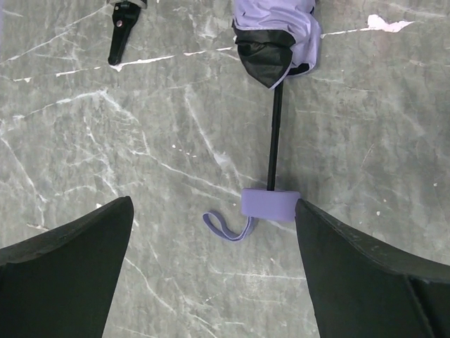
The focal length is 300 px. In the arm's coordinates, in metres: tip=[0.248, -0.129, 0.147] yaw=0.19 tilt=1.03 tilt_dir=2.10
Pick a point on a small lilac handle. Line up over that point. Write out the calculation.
Small lilac handle: at (271, 204)
Where the gripper would land: (283, 200)
Gap right in the image ≈ -0.011 m
Gap up in the image ≈ -0.004 m
Image right, in the arm's axes = (cos(yaw), sin(yaw)) = (cos(0.19), sin(0.19)) = (0.982, 0.189)
Image up, in the arm's axes = (-sin(yaw), cos(yaw)) = (-0.189, 0.982)
Move = gap right × image right + gap up × image up = -0.011 × (0.982, 0.189) + (-0.004) × (-0.189, 0.982) = (-0.010, -0.006) m
Goal = tip + move = (0.248, -0.129) + (-0.010, -0.006) = (0.238, -0.135) m
Length of the move = √((-0.010)² + (-0.006)²) = 0.012 m
Already lined up (within 0.02 m)? 0.012 < 0.02, so yes
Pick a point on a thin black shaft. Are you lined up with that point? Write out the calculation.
Thin black shaft: at (273, 134)
Where the gripper would land: (283, 200)
Gap right in the image ≈ -0.015 m
Gap up in the image ≈ 0.057 m
Image right, in the arm's axes = (cos(yaw), sin(yaw)) = (cos(0.19), sin(0.19)) = (0.982, 0.189)
Image up, in the arm's axes = (-sin(yaw), cos(yaw)) = (-0.189, 0.982)
Move = gap right × image right + gap up × image up = -0.015 × (0.982, 0.189) + 0.057 × (-0.189, 0.982) = (-0.026, 0.053) m
Goal = tip + move = (0.248, -0.129) + (-0.026, 0.053) = (0.222, -0.076) m
Length of the move = √((-0.026)² + 0.053²) = 0.059 m
Lined up (within 0.02 m)? 0.059 ≥ 0.02, so no
